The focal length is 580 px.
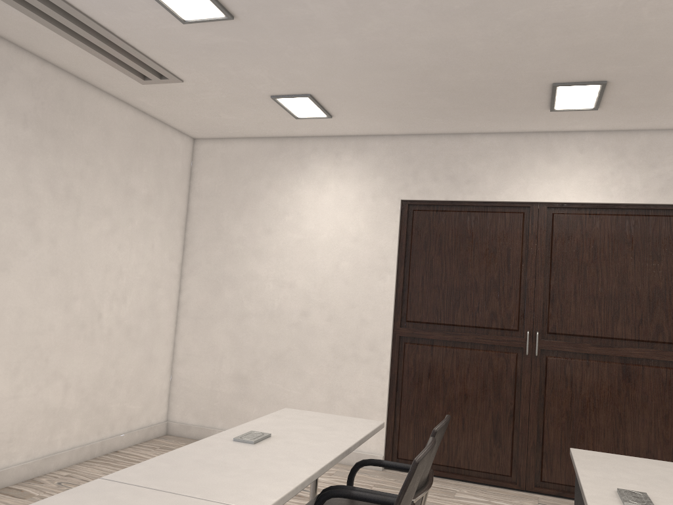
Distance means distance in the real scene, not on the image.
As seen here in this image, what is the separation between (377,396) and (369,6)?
325cm

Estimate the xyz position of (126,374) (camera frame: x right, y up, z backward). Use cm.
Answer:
(-183, -106, -507)

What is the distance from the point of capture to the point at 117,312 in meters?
4.92

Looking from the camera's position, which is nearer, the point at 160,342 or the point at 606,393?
the point at 606,393

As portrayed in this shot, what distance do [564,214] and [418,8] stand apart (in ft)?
8.14

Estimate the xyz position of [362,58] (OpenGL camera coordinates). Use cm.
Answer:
(16, 122, -366)

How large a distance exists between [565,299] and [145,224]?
12.0ft

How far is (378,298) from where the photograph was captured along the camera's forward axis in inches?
202

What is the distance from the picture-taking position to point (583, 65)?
11.5ft

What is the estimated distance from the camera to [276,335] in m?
5.41

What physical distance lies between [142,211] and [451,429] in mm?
3277

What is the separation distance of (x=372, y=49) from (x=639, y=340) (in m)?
3.03

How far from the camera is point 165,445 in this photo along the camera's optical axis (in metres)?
5.23

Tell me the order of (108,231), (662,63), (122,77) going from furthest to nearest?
(108,231), (122,77), (662,63)

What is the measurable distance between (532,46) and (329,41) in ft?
3.82

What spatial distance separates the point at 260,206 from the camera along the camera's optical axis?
5.60m

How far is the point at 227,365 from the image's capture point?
553 centimetres

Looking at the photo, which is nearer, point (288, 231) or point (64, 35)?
point (64, 35)

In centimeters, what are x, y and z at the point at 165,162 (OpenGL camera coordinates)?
(-161, 85, -546)

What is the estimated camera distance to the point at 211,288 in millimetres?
5672

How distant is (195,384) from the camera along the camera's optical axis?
18.4 ft

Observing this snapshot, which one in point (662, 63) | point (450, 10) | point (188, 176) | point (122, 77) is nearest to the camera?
point (450, 10)

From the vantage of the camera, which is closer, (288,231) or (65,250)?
(65,250)
